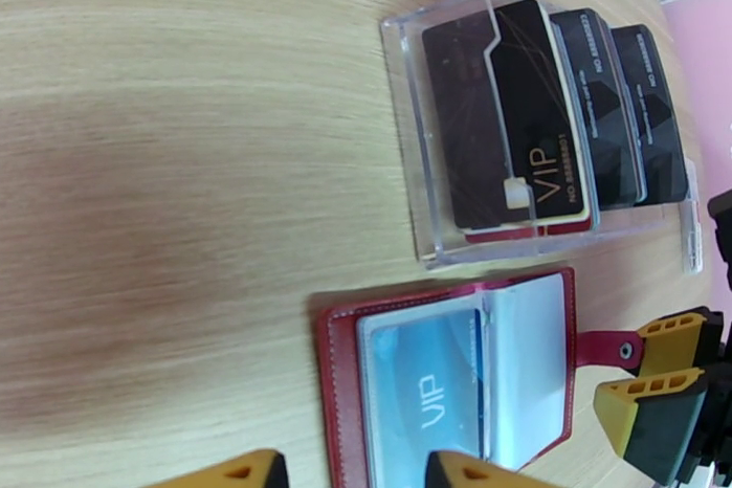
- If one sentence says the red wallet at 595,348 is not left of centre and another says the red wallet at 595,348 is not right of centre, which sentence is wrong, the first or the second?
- The second.
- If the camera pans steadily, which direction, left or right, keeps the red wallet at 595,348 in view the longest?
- Right.
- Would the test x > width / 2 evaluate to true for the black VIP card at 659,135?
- Yes.
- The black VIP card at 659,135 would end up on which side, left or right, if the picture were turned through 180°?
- Left.
